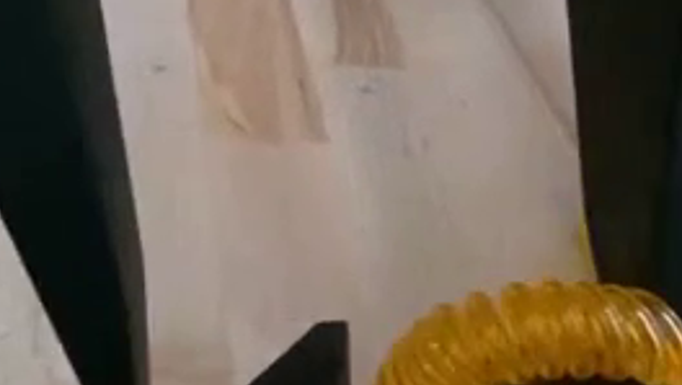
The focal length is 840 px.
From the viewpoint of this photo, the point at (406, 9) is 37.6 cm away.
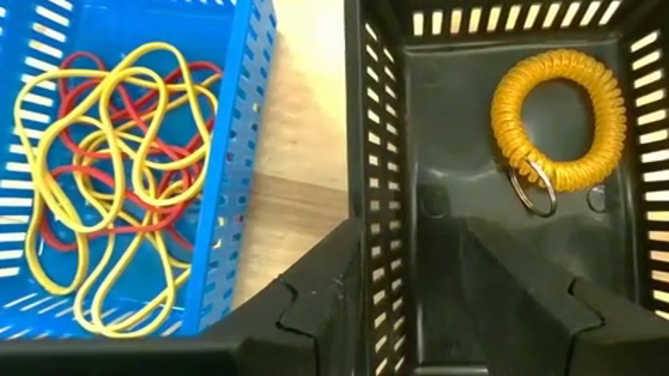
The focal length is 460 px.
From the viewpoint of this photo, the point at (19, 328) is 17.1 cm away.
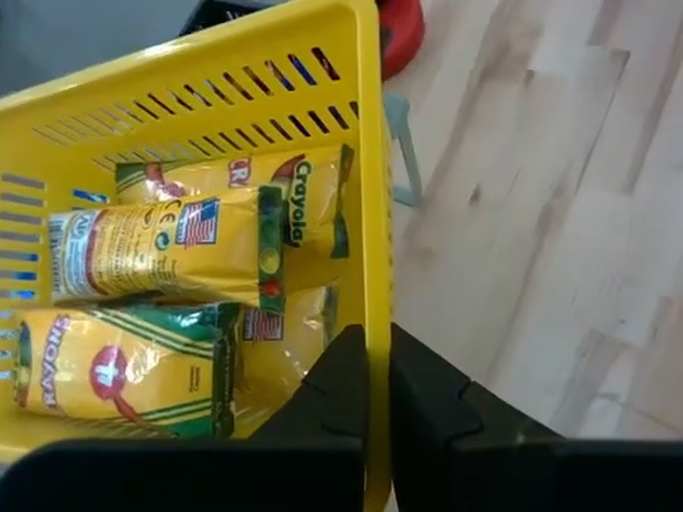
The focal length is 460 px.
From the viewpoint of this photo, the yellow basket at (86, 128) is 16.8 cm away.
